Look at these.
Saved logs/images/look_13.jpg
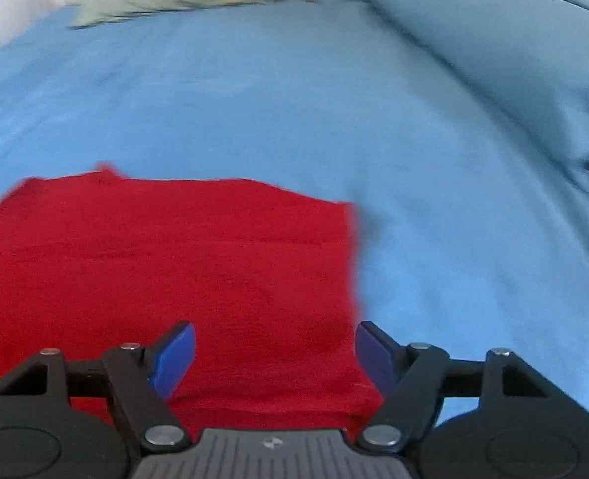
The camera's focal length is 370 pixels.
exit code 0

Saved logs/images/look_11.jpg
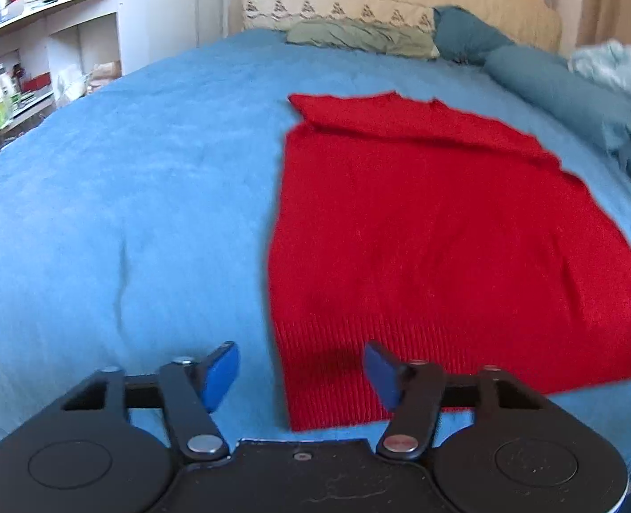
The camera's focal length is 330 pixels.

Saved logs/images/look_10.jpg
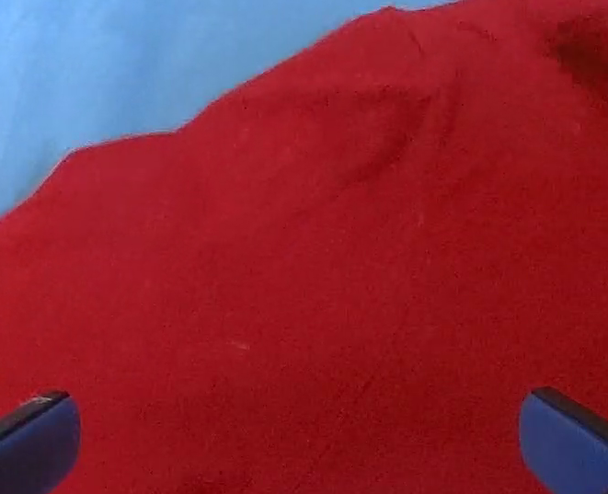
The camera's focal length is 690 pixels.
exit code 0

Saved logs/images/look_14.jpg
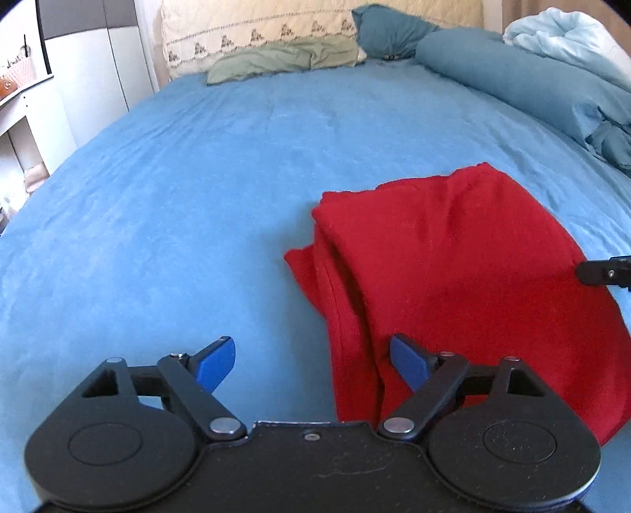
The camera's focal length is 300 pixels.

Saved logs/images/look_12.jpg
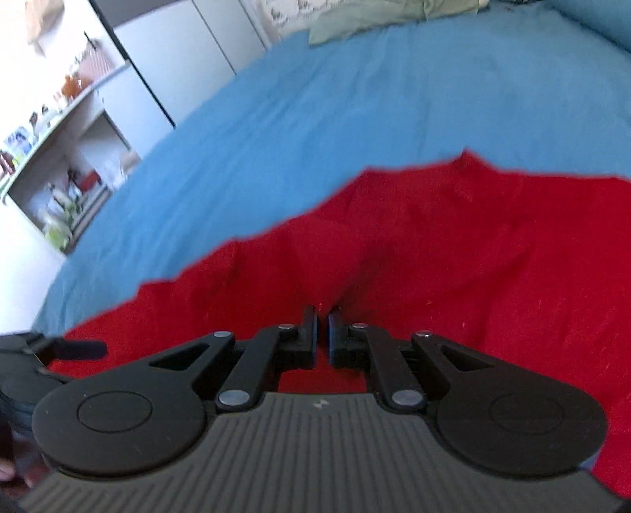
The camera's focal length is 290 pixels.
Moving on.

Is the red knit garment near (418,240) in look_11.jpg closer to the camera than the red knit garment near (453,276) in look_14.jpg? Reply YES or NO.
NO

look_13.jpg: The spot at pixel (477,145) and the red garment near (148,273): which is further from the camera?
spot at pixel (477,145)

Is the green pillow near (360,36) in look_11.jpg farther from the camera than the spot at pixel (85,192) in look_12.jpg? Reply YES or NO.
YES

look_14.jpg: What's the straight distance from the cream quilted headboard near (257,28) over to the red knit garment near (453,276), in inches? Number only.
62.7

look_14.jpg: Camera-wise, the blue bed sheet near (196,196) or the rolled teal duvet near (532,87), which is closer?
blue bed sheet

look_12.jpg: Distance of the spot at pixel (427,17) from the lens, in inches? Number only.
26.7

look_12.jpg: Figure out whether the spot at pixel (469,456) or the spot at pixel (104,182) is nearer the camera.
spot at pixel (469,456)

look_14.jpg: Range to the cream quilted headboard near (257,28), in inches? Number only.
42.8

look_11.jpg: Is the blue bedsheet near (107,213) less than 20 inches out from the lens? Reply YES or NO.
YES

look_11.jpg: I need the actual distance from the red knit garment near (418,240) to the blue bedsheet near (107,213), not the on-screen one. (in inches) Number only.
10.3

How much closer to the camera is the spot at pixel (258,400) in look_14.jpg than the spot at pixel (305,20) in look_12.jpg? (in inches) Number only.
37.1

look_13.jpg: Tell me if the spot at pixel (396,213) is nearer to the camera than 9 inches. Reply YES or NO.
NO

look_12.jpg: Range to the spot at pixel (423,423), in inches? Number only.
2.0

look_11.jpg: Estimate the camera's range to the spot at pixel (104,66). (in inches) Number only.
31.9

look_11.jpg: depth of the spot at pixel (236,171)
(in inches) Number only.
12.0

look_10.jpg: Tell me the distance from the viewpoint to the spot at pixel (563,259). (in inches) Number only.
6.8

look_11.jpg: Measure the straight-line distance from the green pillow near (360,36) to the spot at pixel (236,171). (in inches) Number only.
48.8

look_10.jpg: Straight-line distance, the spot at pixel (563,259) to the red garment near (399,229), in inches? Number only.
1.8

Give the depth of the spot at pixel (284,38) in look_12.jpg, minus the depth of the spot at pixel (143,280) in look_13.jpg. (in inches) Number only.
36.9

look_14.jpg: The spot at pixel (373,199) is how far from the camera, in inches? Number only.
8.4

